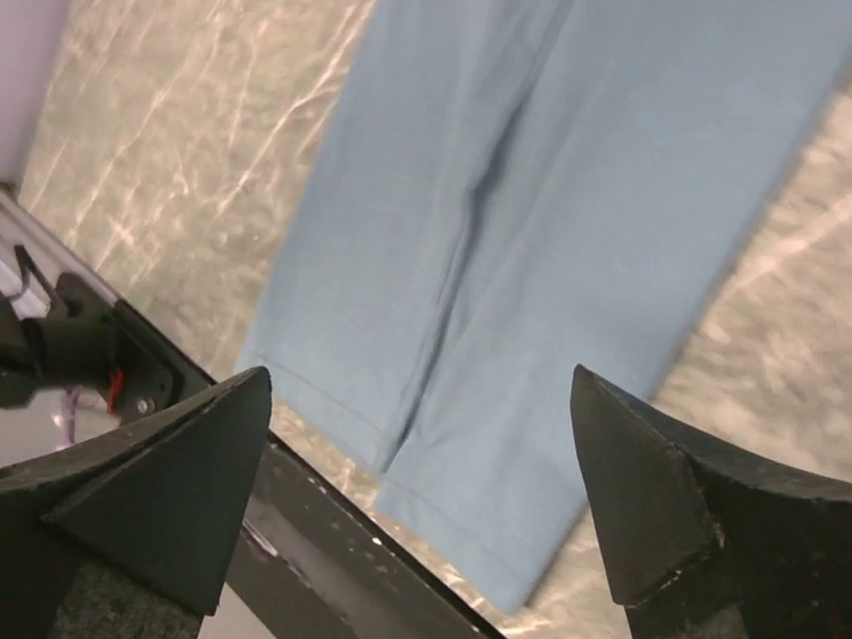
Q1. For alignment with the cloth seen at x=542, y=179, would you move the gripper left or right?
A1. right

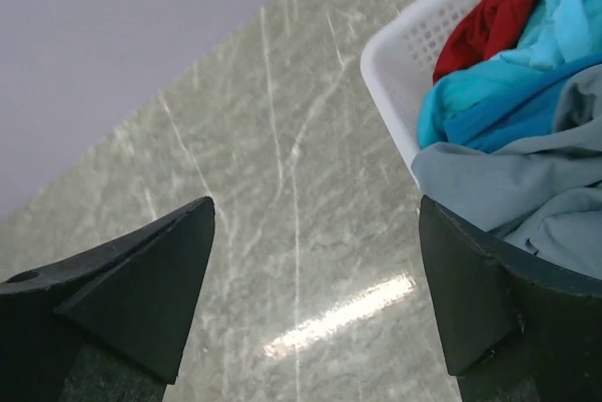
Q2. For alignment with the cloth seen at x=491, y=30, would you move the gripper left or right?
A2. right

